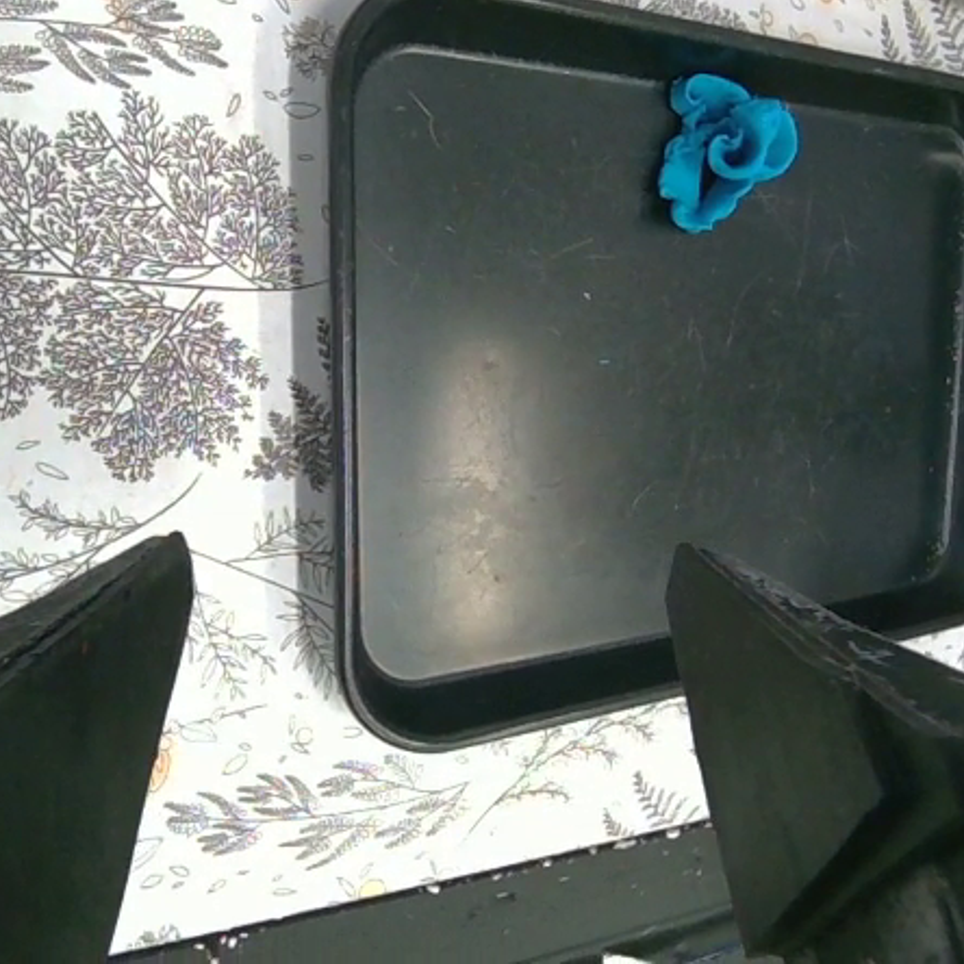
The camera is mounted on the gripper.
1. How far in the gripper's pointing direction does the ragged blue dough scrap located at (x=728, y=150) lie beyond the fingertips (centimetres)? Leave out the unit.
22
